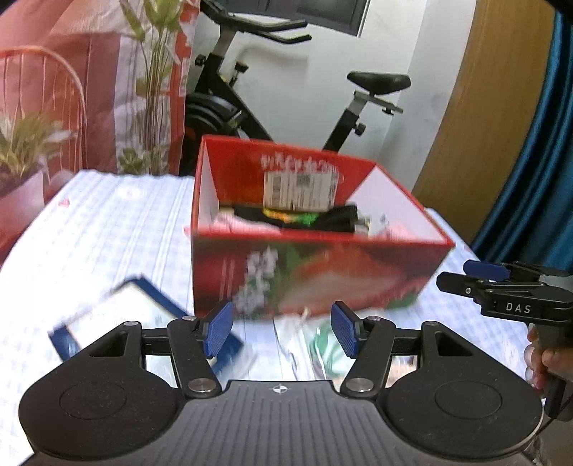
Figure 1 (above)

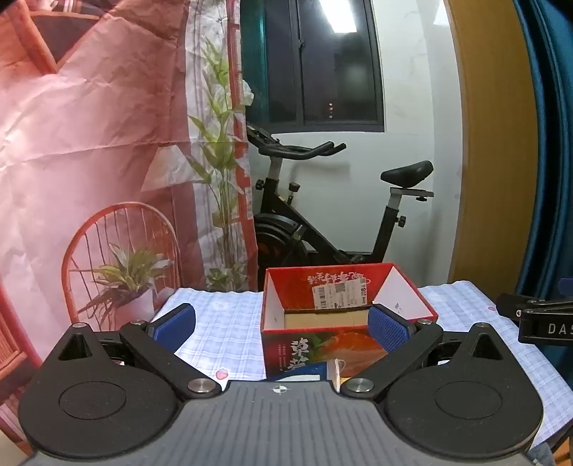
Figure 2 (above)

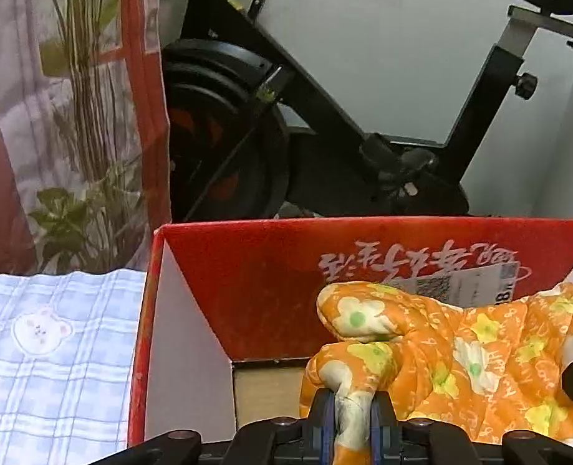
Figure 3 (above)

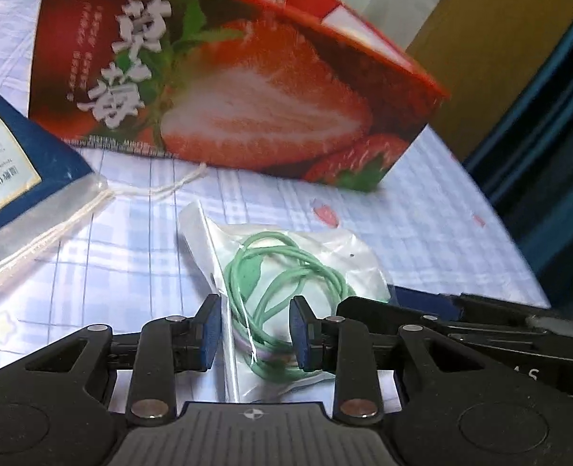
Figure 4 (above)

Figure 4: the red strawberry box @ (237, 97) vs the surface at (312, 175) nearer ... the red strawberry box @ (237, 97)
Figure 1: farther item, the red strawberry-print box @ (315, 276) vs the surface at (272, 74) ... the surface at (272, 74)
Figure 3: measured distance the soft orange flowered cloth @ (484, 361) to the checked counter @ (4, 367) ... 36 centimeters
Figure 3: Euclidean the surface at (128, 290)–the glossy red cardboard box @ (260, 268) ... 19 centimeters
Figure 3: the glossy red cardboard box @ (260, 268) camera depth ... 27 centimeters
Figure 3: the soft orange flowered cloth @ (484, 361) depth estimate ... 18 centimeters
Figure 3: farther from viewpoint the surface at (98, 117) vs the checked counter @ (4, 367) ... the surface at (98, 117)
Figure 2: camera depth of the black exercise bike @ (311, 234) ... 131 centimeters
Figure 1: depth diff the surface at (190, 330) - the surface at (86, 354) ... 3 centimeters
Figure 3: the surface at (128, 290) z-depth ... 40 centimeters
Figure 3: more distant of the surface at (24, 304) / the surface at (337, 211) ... the surface at (337, 211)
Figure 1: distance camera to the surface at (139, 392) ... 5 centimeters
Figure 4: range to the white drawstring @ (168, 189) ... 22 centimeters
